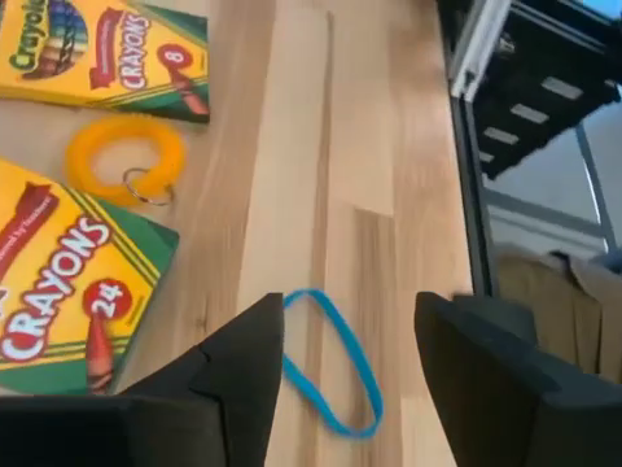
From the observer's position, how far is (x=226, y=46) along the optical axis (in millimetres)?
258

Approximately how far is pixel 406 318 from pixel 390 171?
0.307 ft

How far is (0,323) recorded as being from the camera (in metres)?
0.136

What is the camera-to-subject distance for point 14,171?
6.18 inches

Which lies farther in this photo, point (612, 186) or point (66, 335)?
point (612, 186)

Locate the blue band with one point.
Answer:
(333, 361)

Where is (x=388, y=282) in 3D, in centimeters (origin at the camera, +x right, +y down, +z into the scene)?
(4.3, 2.7, 23.1)

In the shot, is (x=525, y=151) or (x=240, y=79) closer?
(x=240, y=79)

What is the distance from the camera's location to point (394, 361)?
0.701 feet

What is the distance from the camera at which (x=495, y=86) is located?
44.1cm

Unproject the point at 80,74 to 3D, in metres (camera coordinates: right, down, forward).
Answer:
(-0.110, -0.076, 0.202)

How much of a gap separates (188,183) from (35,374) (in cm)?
10.8

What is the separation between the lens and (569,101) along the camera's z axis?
449 mm

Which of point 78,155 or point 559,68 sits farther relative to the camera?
point 559,68

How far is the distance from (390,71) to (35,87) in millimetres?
222

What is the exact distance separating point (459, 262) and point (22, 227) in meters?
0.223

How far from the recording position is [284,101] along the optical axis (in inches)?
10.08

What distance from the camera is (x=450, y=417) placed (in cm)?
8.5
